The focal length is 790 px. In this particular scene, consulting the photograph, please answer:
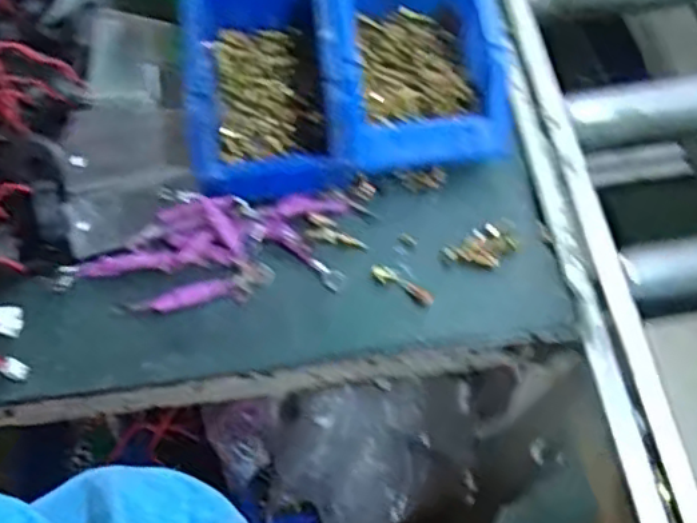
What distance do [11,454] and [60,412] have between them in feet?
1.21

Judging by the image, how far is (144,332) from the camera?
50.4 cm

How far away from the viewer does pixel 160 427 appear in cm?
81.0

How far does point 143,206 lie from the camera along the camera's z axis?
1.697ft

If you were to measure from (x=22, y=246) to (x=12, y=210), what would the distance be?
0.02 metres

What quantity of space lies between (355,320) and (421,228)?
78mm

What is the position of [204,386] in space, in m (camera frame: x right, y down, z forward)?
(-0.090, 0.078, 0.494)

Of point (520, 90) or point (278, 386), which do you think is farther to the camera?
point (520, 90)

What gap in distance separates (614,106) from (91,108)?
0.41m

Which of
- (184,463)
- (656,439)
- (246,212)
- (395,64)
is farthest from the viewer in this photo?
(184,463)

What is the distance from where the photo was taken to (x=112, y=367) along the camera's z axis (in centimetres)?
49.2

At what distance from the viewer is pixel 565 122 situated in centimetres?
60.3

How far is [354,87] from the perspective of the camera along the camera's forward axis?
52.5 cm

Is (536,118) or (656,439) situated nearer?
(656,439)

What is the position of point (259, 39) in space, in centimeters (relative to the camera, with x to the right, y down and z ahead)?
(-6.8, -16.9, 61.4)

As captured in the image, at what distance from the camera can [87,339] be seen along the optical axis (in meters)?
0.50

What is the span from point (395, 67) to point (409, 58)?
14 mm

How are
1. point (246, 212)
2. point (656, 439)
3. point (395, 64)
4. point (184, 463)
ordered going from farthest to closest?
point (184, 463)
point (395, 64)
point (246, 212)
point (656, 439)

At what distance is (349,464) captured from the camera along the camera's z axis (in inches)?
28.40

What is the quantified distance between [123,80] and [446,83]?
0.829 feet

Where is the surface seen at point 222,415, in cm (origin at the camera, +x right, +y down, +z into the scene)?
(-12.7, 15.5, 78.9)

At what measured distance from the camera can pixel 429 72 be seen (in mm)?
582
